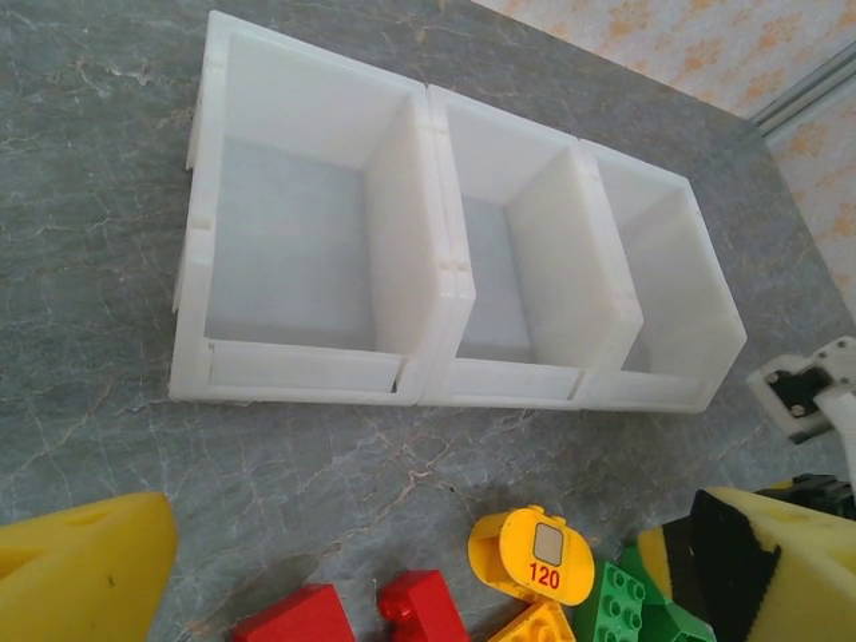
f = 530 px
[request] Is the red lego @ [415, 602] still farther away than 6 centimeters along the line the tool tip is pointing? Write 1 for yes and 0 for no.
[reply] 1
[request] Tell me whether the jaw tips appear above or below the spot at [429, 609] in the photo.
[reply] Above.
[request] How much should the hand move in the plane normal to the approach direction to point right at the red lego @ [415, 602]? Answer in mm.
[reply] Left by 5 millimeters, down by 143 millimeters.
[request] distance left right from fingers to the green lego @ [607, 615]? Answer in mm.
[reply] Right by 101 millimeters.
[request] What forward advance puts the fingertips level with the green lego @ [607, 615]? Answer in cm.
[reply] 12.4 centimeters.
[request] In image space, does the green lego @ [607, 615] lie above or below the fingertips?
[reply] Below.
